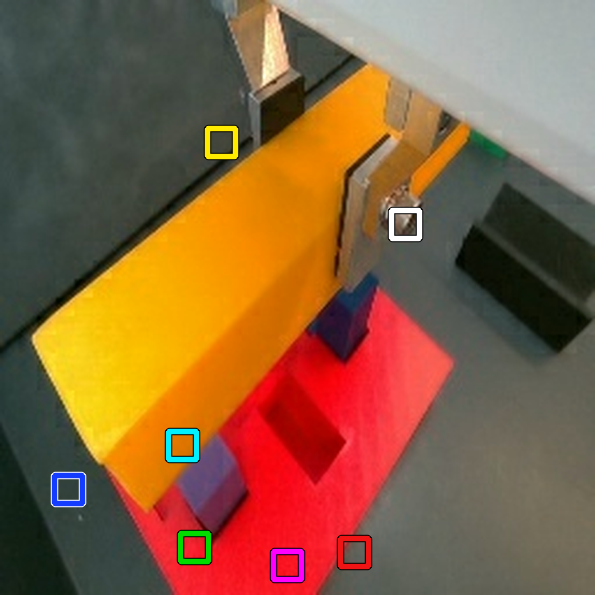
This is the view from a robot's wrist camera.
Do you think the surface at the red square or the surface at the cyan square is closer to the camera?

The surface at the cyan square

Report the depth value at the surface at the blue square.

Approx. 30.0 cm

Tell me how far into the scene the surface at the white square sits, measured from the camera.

Approx. 12.3 cm

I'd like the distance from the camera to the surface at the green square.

Approx. 23.7 cm

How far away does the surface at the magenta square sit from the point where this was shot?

Approx. 23.3 cm

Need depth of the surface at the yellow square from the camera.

Approx. 45.4 cm

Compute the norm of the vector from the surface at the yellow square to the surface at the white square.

Approx. 37.6 cm

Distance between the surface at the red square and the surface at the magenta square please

Approx. 7.6 cm

